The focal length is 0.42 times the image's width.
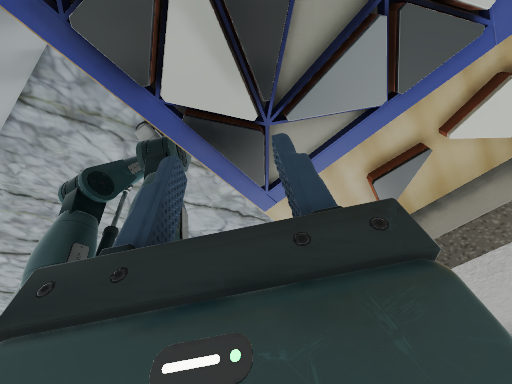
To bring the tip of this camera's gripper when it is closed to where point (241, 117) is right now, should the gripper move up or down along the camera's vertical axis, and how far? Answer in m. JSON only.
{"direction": "up", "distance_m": 0.034}

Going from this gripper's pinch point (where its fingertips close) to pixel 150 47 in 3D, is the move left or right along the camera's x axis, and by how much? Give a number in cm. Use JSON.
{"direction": "left", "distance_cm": 4.6}

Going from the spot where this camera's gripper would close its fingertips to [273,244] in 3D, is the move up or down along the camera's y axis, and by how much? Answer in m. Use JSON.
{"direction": "down", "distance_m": 0.036}

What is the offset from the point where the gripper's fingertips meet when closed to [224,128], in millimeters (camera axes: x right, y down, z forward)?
(-6, -27, 26)

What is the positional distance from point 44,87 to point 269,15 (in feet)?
3.830

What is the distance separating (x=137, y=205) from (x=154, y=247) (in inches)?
1.93

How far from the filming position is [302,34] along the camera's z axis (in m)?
0.157

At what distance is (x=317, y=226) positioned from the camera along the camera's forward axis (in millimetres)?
63

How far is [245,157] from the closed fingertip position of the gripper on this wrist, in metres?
0.046

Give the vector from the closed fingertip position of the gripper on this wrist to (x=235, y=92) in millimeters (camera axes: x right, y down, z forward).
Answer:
(4, -48, 11)

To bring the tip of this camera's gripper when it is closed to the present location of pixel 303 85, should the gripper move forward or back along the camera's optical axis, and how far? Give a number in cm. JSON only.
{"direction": "forward", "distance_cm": 2.2}

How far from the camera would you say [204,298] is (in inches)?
2.12

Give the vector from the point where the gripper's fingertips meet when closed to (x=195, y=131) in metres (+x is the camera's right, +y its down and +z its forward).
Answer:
(-0.028, -0.024, 0.025)

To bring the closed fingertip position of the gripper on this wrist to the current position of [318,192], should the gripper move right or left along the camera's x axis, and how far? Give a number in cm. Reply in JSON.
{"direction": "right", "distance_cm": 4.4}

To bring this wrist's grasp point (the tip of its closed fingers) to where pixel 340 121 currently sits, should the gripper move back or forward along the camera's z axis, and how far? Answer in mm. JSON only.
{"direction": "forward", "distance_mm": 49}

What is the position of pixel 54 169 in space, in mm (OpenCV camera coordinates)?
(-977, -109, 1105)

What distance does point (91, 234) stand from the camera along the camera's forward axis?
54.0 centimetres

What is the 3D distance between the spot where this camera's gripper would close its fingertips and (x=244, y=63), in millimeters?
69

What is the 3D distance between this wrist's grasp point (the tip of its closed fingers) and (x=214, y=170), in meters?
0.062

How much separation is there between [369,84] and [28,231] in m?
1.841
